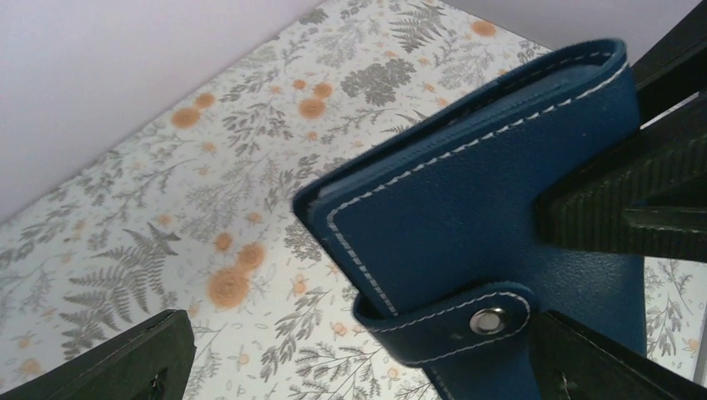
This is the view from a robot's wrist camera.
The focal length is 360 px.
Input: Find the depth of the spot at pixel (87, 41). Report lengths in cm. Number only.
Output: 39.2
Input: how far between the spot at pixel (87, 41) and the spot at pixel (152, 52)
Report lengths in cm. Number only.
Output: 7.8
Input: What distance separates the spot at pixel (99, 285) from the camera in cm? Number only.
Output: 38.8
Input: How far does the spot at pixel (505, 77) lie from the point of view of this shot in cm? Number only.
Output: 8.0
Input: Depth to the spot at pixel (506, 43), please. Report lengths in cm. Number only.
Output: 63.3
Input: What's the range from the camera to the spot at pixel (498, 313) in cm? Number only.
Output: 9.3
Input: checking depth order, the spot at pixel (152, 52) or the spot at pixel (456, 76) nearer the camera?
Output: spot at pixel (152, 52)
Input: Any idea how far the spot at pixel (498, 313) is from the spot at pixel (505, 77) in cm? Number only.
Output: 5.8
